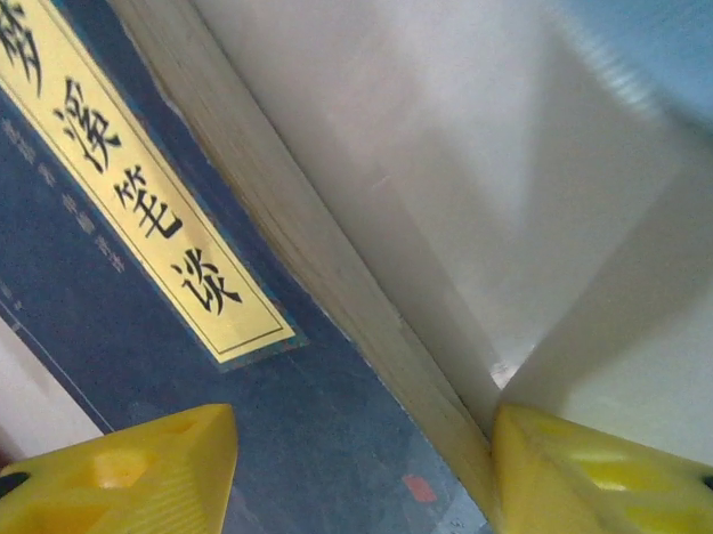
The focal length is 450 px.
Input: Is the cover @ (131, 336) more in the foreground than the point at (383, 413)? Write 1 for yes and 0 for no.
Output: 0
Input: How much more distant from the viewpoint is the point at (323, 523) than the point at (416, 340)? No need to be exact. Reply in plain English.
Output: Estimated 3 cm.
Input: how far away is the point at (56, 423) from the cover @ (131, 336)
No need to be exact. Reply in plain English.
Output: 12 cm or so.
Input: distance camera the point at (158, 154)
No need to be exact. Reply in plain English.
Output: The point at (158, 154) sits about 8 cm away.
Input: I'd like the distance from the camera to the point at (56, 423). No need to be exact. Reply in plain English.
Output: The camera is 19 cm from the point at (56, 423).
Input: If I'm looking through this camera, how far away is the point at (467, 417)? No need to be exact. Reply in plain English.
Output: It's roughly 9 cm from the lens.
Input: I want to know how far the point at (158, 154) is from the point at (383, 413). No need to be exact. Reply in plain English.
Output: Best guess: 6 cm.
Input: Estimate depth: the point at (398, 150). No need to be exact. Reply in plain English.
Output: I'd say 7 cm.
